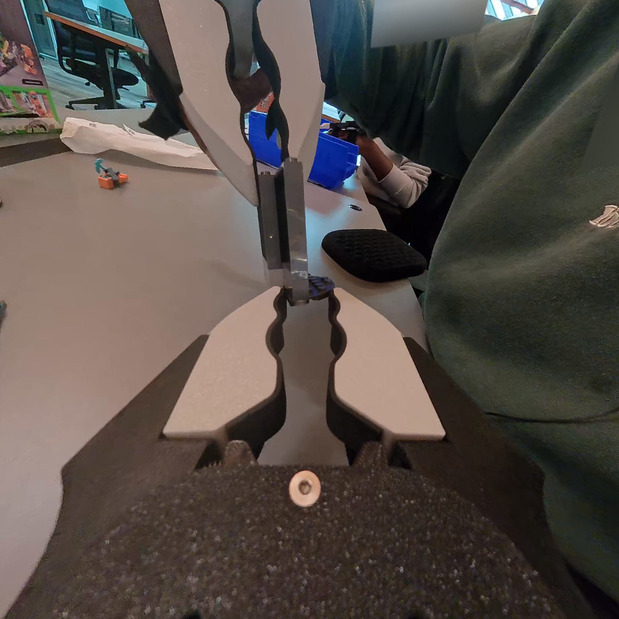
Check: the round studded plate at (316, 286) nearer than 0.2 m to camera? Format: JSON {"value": true}
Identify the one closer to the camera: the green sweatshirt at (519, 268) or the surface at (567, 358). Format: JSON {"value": "surface at (567, 358)"}
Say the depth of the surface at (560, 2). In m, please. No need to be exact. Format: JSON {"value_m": 0.23}
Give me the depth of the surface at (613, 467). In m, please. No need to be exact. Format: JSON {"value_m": 0.14}
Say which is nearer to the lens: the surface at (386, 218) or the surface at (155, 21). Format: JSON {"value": "surface at (155, 21)"}
